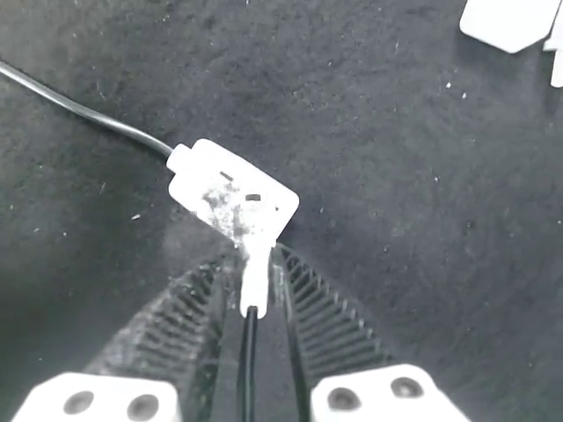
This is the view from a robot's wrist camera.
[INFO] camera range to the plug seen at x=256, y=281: 12.5 centimetres.
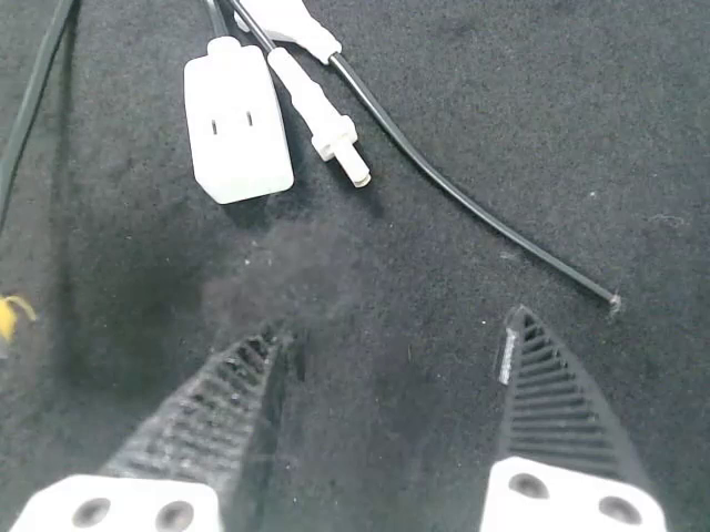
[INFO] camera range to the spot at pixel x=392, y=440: 16.3 centimetres.
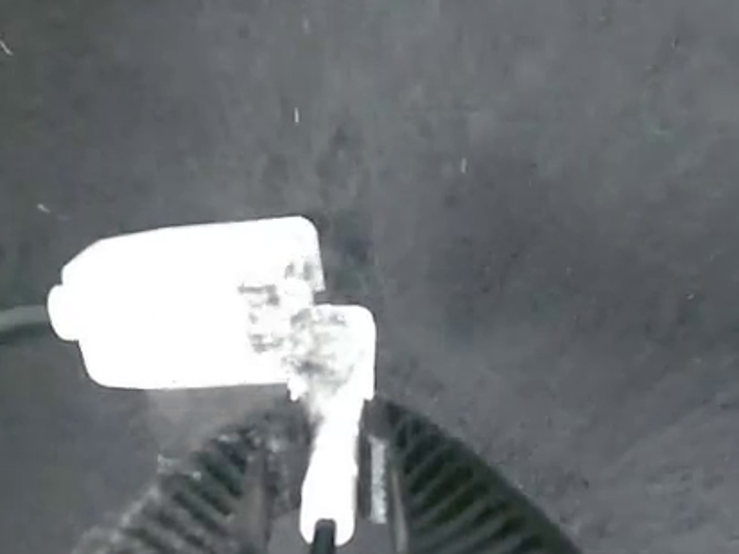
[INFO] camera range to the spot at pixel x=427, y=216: 17.0 centimetres.
